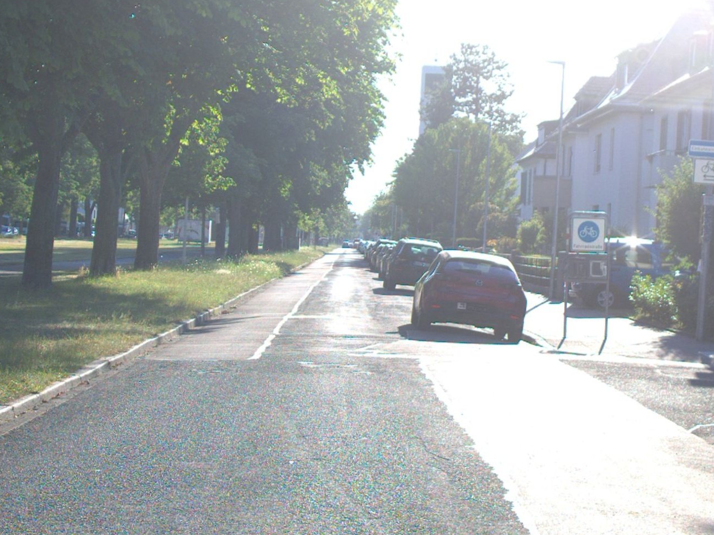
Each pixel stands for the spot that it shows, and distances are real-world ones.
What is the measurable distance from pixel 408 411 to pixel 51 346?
23.1ft

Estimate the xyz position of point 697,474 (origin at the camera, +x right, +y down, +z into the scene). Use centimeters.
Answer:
(246, 149, 1378)

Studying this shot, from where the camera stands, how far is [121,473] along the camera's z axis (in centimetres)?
1247

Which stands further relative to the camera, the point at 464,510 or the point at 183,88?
the point at 183,88

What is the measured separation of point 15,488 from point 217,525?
1846 millimetres

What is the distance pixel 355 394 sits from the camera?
18.9 m

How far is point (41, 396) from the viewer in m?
16.9

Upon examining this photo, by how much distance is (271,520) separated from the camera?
35.0 ft

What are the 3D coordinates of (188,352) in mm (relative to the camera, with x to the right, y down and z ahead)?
(-2324, 1156, 25936)

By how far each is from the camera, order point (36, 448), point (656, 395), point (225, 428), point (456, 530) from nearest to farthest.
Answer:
point (456, 530)
point (36, 448)
point (225, 428)
point (656, 395)

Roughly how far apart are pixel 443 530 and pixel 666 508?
6.65 feet

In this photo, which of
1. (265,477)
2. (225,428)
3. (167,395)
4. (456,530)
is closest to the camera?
(456,530)

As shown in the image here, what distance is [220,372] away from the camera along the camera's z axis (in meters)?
22.2

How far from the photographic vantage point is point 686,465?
14.2m

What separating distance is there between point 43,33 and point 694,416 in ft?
35.7

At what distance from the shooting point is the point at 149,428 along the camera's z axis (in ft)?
51.0

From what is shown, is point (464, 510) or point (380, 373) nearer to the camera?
point (464, 510)

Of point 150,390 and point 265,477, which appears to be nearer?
point 265,477

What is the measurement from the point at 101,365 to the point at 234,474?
9371mm

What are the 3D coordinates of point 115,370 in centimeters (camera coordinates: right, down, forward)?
(-273, 116, 2131)

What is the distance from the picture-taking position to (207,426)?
15.6 metres

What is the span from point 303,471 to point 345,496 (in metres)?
1.14

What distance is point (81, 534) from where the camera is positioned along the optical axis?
10012 mm
